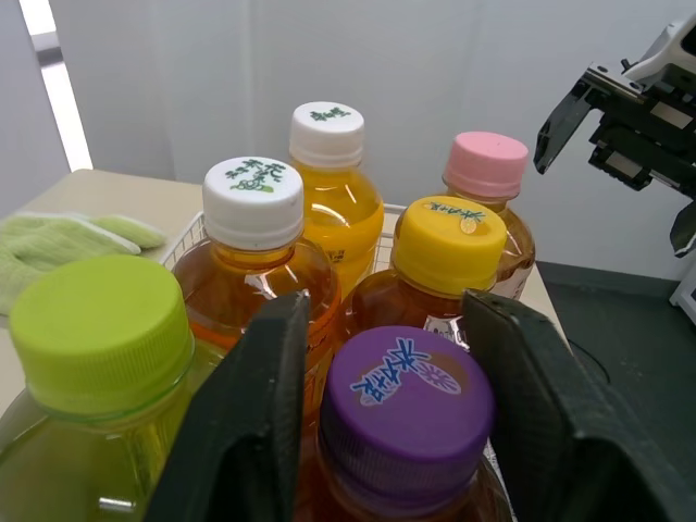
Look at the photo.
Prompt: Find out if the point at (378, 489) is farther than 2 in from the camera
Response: Yes.

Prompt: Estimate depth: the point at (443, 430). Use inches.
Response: ~2.8 in.

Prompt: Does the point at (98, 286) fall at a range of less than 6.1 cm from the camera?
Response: No.

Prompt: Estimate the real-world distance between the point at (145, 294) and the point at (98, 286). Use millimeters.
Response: ~10 mm.

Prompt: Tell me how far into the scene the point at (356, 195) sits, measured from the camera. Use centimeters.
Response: ~18.0 cm.

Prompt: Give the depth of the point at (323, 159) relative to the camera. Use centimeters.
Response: ~16.1 cm.

